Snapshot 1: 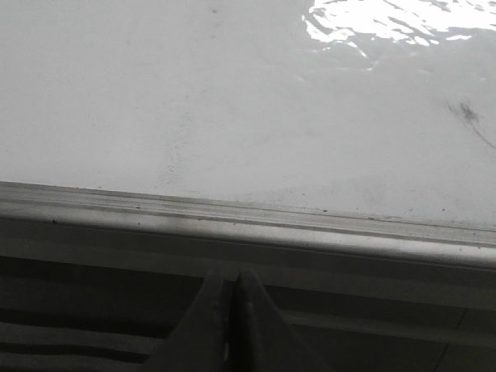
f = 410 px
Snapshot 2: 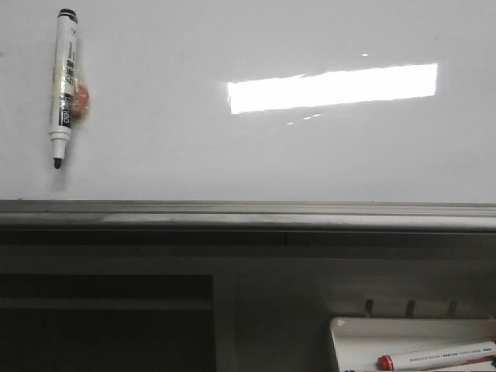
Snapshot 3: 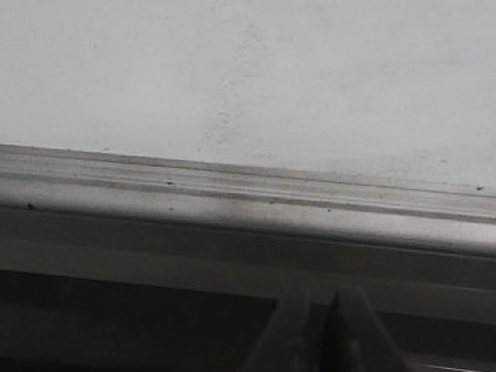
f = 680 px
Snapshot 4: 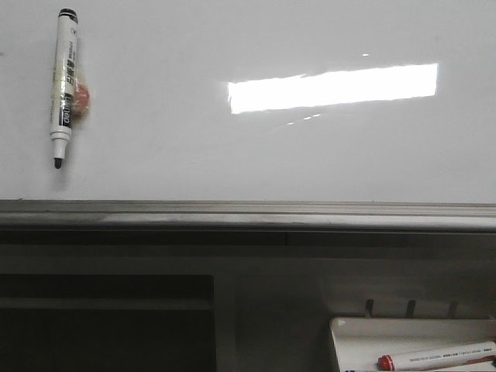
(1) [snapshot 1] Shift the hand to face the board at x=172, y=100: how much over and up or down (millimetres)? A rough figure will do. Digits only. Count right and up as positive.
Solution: (-29, 37)
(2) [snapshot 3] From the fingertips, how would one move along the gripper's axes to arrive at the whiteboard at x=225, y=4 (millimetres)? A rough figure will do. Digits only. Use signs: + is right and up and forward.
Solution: (-29, 37, 122)
